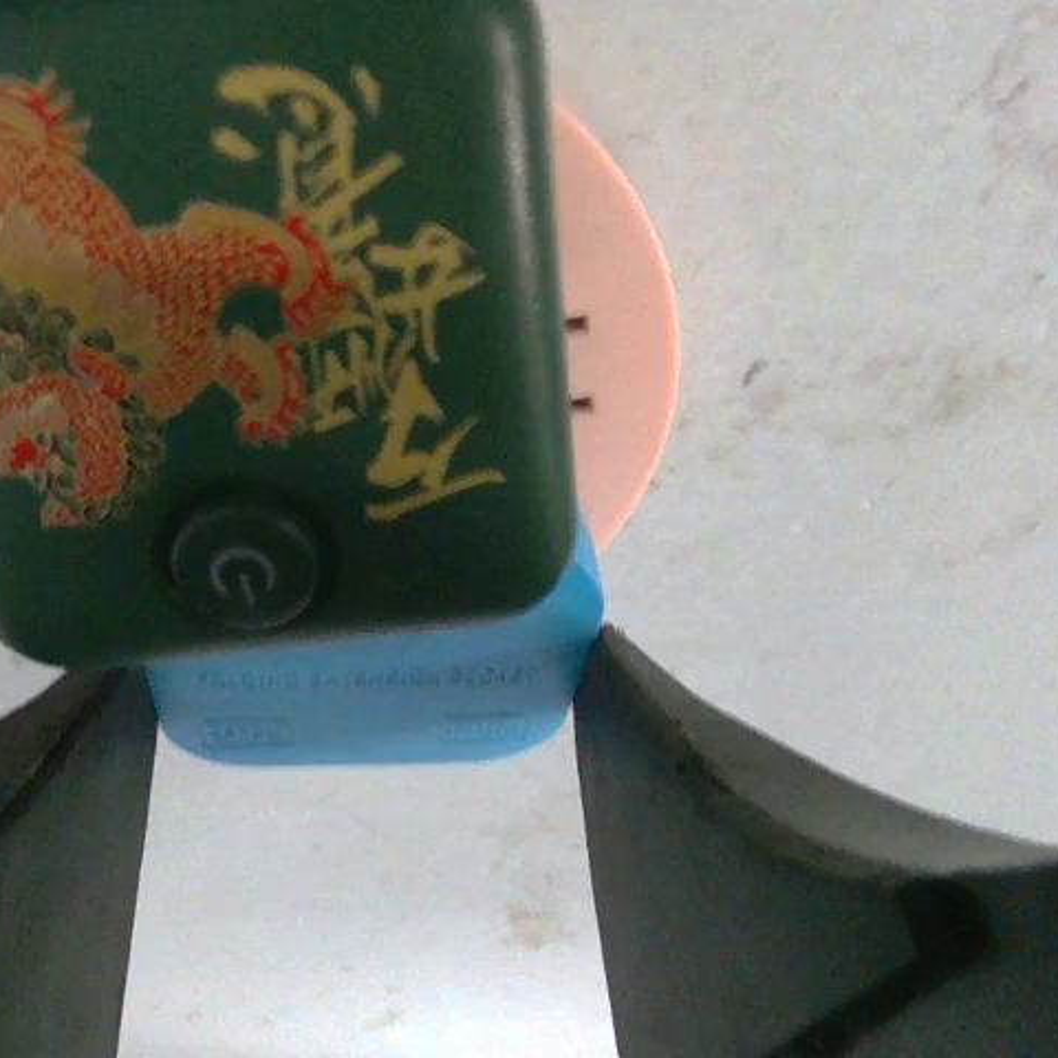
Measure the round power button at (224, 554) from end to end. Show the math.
Physical span ≈ 1.3 cm
Edge pixels: (177, 531), (311, 598)
Span in the image = √((311 − 177)² + (598 − 531)²) = 150 px
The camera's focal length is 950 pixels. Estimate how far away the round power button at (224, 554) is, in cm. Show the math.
Depth = focal length × physical span / span in the image = 950 × 1.3 / 150 = 8.2 cm
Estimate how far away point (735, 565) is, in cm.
19.3
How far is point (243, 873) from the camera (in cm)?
25.0
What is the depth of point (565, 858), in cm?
24.8
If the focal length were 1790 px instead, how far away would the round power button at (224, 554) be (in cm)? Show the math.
Depth = focal length × physical span / span in the image = 1790 × 1.3 / 150 = 15.5 cm
